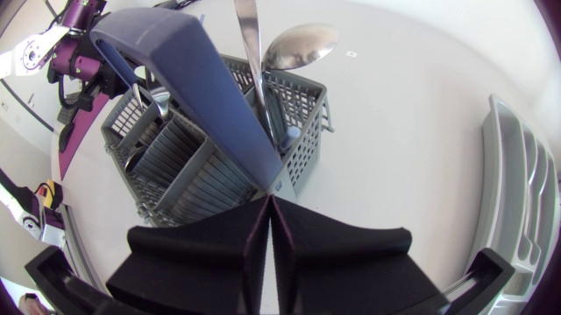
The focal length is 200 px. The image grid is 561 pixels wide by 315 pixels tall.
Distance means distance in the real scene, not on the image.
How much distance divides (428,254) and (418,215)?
5.0 cm

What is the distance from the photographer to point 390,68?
280 millimetres

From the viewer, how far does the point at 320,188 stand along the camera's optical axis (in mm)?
218

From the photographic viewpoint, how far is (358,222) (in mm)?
190

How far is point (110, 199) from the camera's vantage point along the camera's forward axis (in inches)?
10.77

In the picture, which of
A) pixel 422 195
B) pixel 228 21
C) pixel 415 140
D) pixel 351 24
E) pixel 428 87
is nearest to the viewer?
pixel 422 195

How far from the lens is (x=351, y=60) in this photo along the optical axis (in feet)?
0.994

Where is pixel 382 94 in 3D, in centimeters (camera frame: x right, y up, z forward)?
(16.5, 8.0, 26.0)

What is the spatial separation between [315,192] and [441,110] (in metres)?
0.242

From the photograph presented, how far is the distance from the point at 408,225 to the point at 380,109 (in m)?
0.159

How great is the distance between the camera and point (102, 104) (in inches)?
17.54

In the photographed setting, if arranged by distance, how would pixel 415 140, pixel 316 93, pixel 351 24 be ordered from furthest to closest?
pixel 351 24, pixel 415 140, pixel 316 93

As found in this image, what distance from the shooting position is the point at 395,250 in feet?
0.131

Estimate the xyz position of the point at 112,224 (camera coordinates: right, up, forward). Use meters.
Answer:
(-0.282, -0.136, 0.248)

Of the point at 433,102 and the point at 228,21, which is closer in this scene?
the point at 433,102

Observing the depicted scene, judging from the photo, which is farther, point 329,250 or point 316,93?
point 316,93

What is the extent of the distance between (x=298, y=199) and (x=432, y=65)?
14.22 inches

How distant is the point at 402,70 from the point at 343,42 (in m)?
0.127

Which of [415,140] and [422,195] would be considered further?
[415,140]

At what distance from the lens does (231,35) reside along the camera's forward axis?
420 millimetres

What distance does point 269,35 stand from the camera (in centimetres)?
38.4

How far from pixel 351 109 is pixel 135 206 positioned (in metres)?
0.360

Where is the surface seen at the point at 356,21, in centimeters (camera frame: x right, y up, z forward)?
(19.4, 29.3, 36.5)
